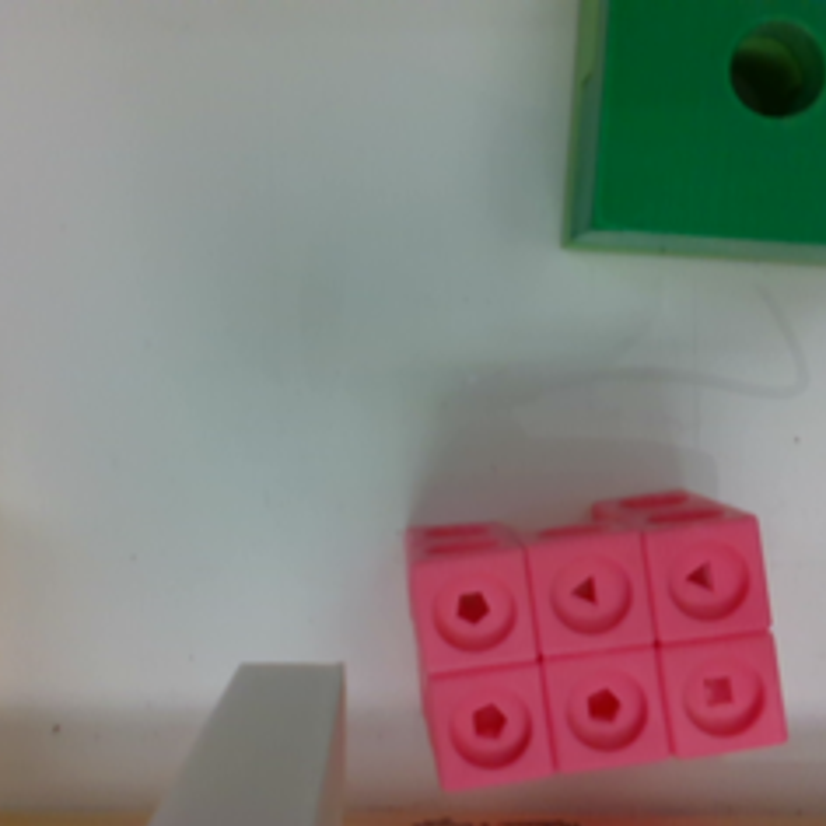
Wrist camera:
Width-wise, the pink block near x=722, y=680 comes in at 1.7cm.
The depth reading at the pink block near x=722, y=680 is 16.4cm.
